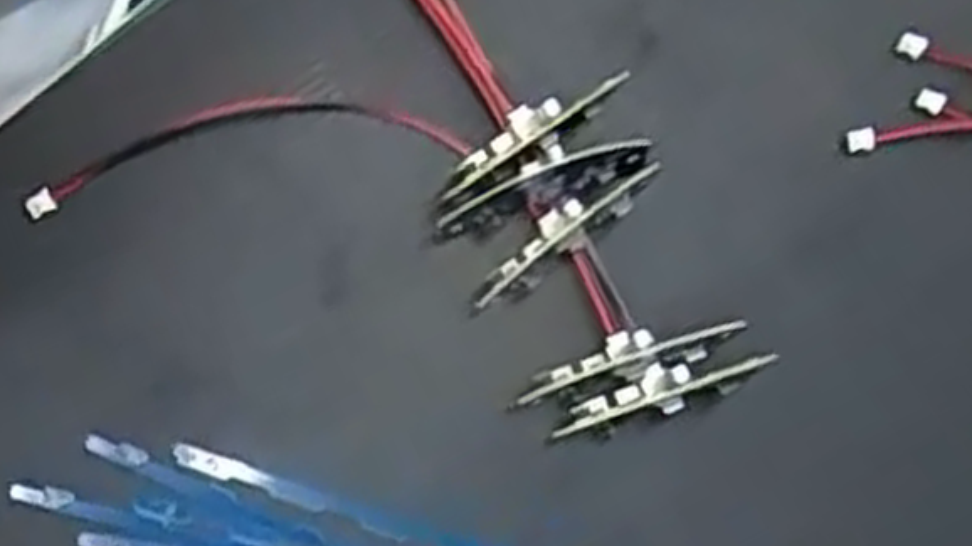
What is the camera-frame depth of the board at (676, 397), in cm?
36.6
